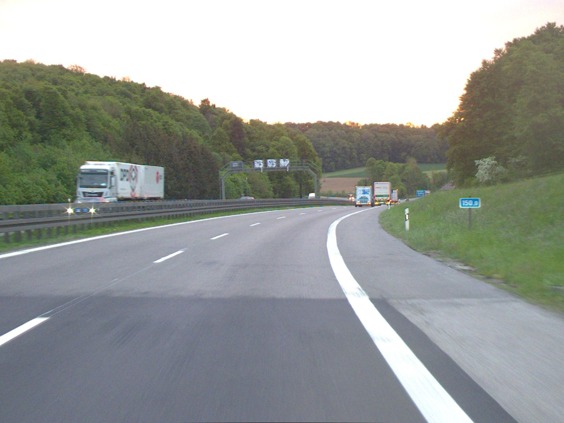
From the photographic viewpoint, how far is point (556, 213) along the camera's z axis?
30.0 m

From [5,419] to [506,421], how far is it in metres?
3.47

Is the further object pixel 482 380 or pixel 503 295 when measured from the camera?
pixel 503 295

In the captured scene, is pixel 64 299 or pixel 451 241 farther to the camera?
pixel 451 241

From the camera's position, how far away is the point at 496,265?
23.5 m

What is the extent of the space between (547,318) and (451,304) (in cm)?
228

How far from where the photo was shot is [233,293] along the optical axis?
19.0 m

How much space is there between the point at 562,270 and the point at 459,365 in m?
8.74

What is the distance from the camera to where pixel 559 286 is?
17.2m

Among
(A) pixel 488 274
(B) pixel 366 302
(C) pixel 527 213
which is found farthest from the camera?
(C) pixel 527 213

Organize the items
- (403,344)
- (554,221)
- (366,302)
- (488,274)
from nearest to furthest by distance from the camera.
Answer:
(403,344) < (366,302) < (488,274) < (554,221)

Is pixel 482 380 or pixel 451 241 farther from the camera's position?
pixel 451 241

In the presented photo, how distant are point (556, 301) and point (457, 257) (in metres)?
12.7

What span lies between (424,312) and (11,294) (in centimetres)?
634

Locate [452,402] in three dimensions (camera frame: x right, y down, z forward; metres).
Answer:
(1.27, 1.42, 9.06)

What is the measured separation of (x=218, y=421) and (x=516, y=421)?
2.05 metres

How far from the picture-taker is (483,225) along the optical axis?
120ft

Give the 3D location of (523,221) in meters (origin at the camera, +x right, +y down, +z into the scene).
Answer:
(6.51, 0.27, 32.56)

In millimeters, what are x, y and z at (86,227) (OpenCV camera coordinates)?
(-6980, 579, 43085)

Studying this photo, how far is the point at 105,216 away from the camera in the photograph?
4470cm

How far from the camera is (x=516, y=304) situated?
16.8 m

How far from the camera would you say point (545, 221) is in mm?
30650

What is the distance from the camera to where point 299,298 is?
18.2m
